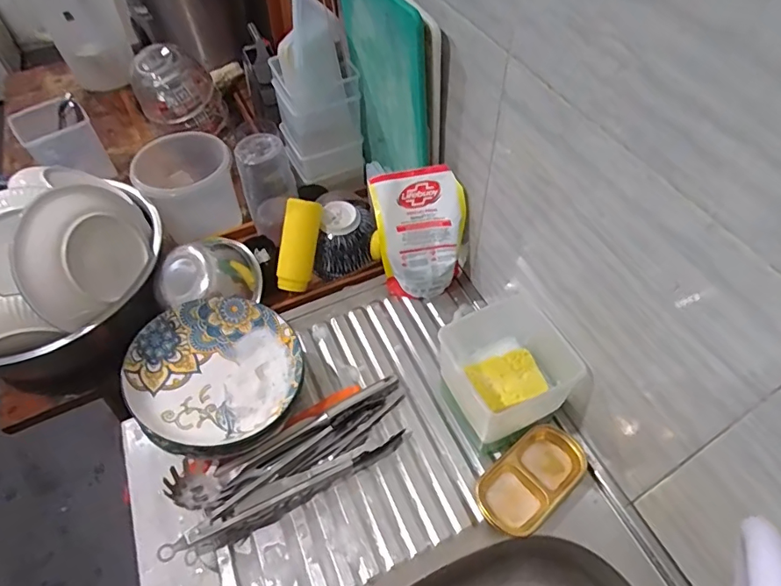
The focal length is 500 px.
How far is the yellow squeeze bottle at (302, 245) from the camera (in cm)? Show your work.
Endpoints: (306, 200), (291, 292)
Real size ≈ 15.9 cm
Apparent size = √((306 - 291)² + (292 - 200)²) = 93 px
Depth = focal length × real size / apparent size = 500 × 15.9 / 93 = 85.5 cm
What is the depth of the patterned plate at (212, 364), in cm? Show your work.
Endpoints: (120, 374), (303, 374)
Real size ≈ 24.8 cm
Apparent size = 303 - 120 = 183 px
Depth = focal length × real size / apparent size = 500 × 24.8 / 183 = 67.8 cm
